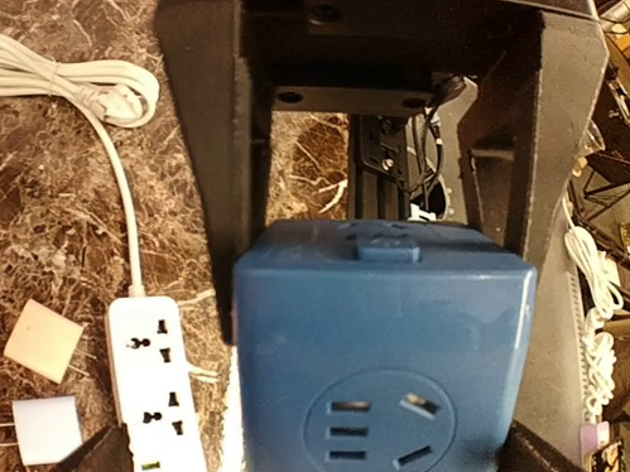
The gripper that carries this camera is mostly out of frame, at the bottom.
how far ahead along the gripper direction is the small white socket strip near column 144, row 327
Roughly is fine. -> About 16 cm.
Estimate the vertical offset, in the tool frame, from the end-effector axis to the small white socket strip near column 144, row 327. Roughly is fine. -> Down 8 cm.
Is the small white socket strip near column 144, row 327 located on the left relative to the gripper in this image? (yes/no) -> Yes
